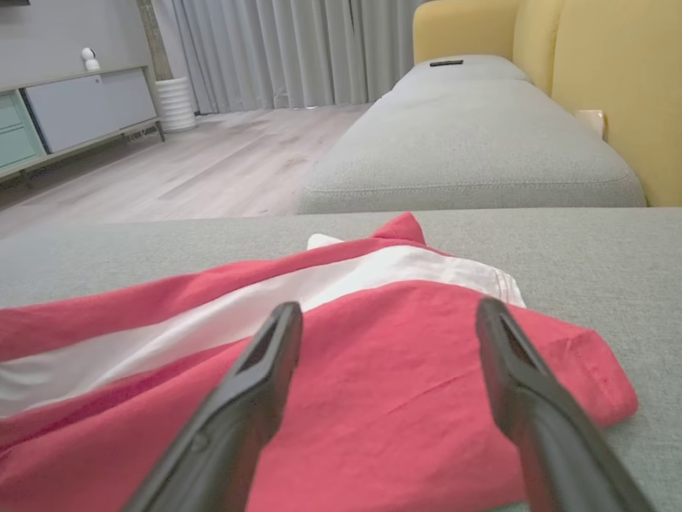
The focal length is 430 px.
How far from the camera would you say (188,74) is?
13.422 feet

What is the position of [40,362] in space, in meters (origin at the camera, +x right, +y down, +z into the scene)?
(-0.135, 0.048, 0.201)

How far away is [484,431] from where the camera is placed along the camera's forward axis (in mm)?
168

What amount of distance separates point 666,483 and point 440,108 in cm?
96.4

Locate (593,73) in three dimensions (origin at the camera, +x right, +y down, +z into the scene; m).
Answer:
(0.596, -0.432, 0.972)

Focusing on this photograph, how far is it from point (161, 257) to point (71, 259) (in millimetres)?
104

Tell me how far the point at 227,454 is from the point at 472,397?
5.39 inches

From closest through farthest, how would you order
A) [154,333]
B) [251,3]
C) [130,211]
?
[154,333] → [130,211] → [251,3]

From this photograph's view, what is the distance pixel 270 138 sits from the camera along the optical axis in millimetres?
2870

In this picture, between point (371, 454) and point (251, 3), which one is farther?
point (251, 3)

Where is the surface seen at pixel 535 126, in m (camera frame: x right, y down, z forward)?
(0.369, -0.246, 0.793)

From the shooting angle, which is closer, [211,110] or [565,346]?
[565,346]

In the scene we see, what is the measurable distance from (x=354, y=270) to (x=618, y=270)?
0.199 meters

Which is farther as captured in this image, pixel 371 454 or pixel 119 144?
pixel 119 144

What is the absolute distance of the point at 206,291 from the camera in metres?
0.239

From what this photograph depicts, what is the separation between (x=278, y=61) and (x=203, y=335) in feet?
13.311

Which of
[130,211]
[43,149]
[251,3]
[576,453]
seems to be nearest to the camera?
[576,453]

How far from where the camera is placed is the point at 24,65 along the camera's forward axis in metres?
2.602

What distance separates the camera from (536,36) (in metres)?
1.677

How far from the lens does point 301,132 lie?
2.921 m

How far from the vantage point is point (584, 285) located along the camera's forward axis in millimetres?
279

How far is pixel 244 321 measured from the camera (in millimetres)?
230

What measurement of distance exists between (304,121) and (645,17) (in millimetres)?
2768
